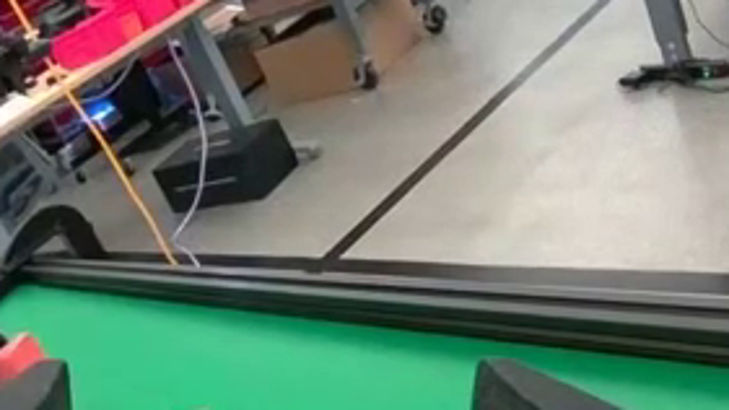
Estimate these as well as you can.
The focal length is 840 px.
How far back from the lens is the point at 437,3?
1: 3.7 m
2: 7.3 m
3: 14.3 m
4: 28.1 m
=> 1: 3.7 m
Work out how far the point at 494,151 is from the camera's viewpoint.
1: 2.5 m
2: 3.9 m
3: 6.1 m
=> 1: 2.5 m
Looking at this photo, what's the depth of the point at 572,81?
1: 1.4 m
2: 2.7 m
3: 0.4 m
4: 0.7 m
=> 2: 2.7 m
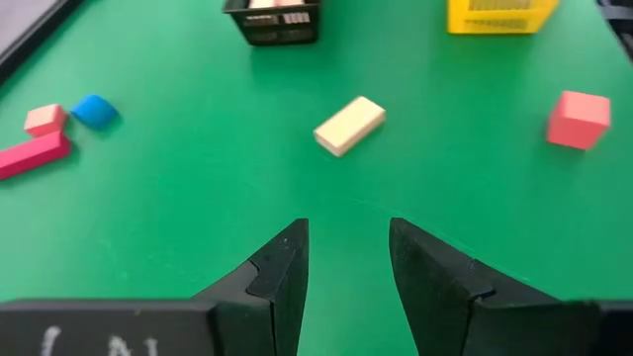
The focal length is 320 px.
How far back from the lens is the point at 49,72?
1: 0.4 m
2: 0.2 m
3: 0.3 m
=> 1: 0.4 m
Work out how far the point at 227,26 is from the camera's viewpoint.
1: 0.6 m
2: 0.4 m
=> 2: 0.4 m
Looking at this photo, what's the depth of the point at 243,25 in m? Roughly is fine.
=> 0.4 m
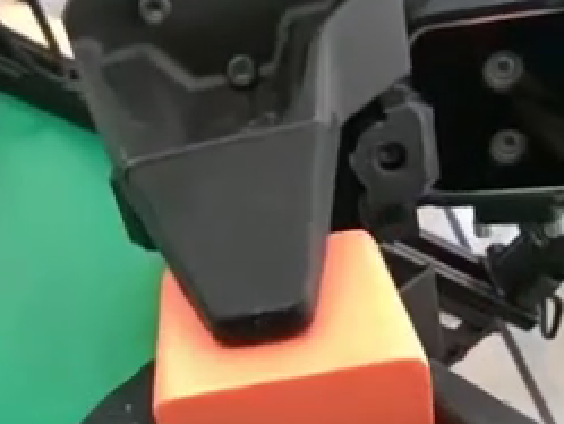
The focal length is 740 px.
How far back from the lens is the point at 123,234?
1: 1.4 m
2: 0.5 m
3: 0.3 m
4: 0.8 m
=> 2: 0.5 m
Work out how far the point at 116,302 is from the camera's viewpoint.
1: 1.0 m
2: 0.5 m
3: 0.2 m
=> 2: 0.5 m
Looking at this photo, what's the depth of the point at 87,164?
1: 0.6 m
2: 0.3 m
=> 1: 0.6 m
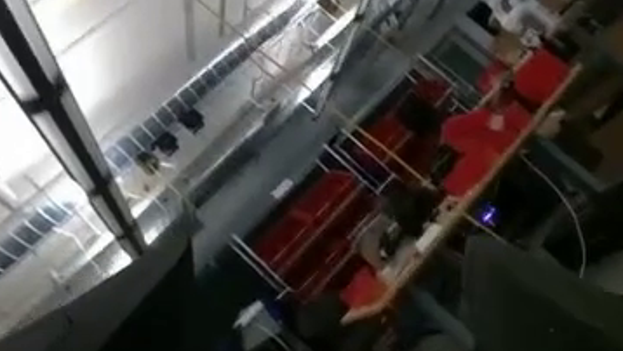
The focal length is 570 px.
How far back from the lens is the point at 589,21?
1: 1.5 m
2: 3.1 m
3: 2.2 m
=> 2: 3.1 m
Work out how far the point at 569,47 is from the camera's viewpoint.
1: 5.1 m
2: 8.7 m
3: 14.8 m
4: 3.0 m
=> 4: 3.0 m
Looking at this photo, what's the depth of the point at 413,115?
1: 6.8 m
2: 12.3 m
3: 2.1 m
4: 3.8 m
=> 4: 3.8 m
